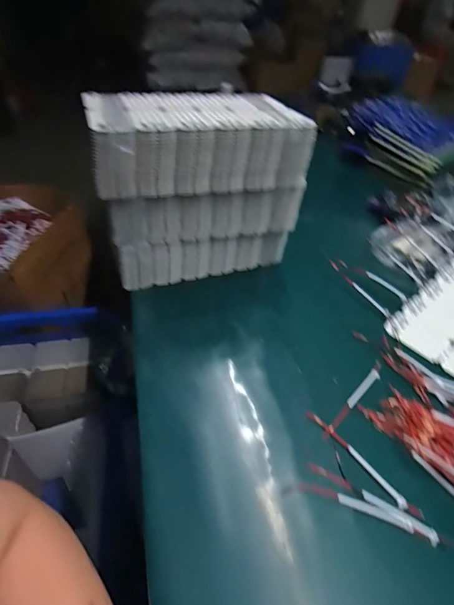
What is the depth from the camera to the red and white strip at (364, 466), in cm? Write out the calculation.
Edge pixels: (307, 412), (420, 519)
Actual size across the view ~ 18.0 cm
Size in the image = sqrt((420 - 307)**2 + (519 - 412)**2) = 156 px
Focal length ~ 360 px
Depth = focal length * actual size / size in the image = 360 * 18.0 / 156 = 41.5 cm
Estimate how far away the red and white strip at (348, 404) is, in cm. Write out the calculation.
Edge pixels: (380, 365), (324, 438)
Actual size across the view ~ 12.3 cm
Size in the image = sqrt((380 - 324)**2 + (438 - 365)**2) = 92 px
Depth = focal length * actual size / size in the image = 360 * 12.3 / 92 = 48.1 cm
